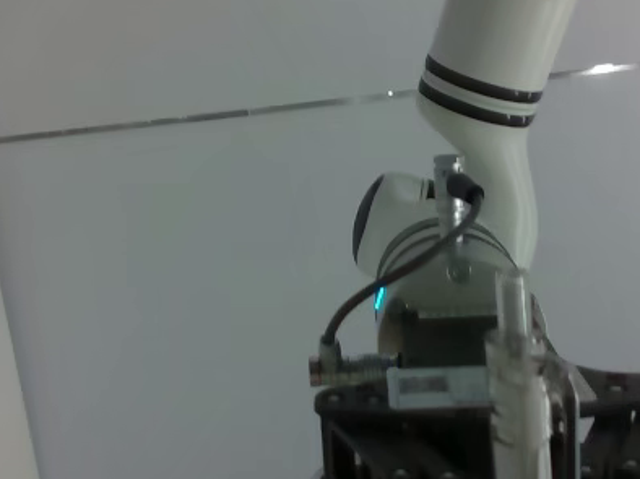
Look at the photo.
(1) how far apart the pen @ (525, 474) and the spot at pixel (598, 281)
Use cm.
Solution: 66.5
(2) What's the depth of the pen @ (525, 474) in this frame, in cm?
Solution: 24.5
(3) distance from camera to the spot at pixel (0, 140), in cm?
Solution: 77.5
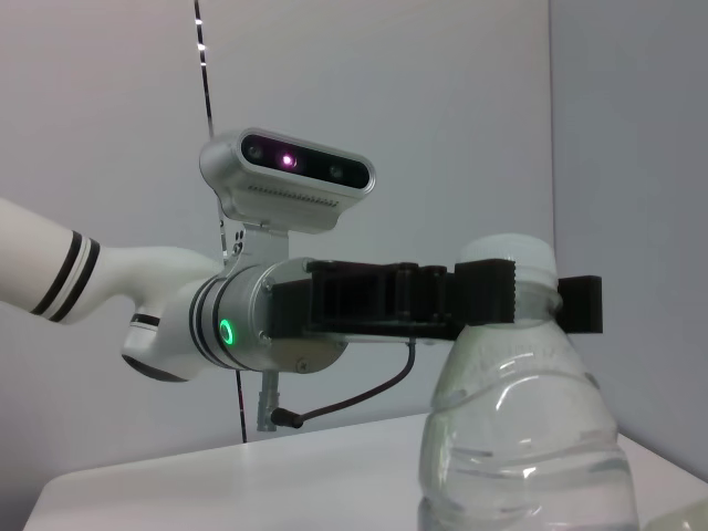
(4) how far apart the spot at pixel (84, 331) and the spot at pixel (596, 240)
Use cm.
Solution: 56.3
(5) What's the depth of the spot at pixel (596, 240) in this frame, in cm?
Solution: 74.1
(6) distance from camera to the spot at pixel (630, 229), in cm?
Solution: 68.2
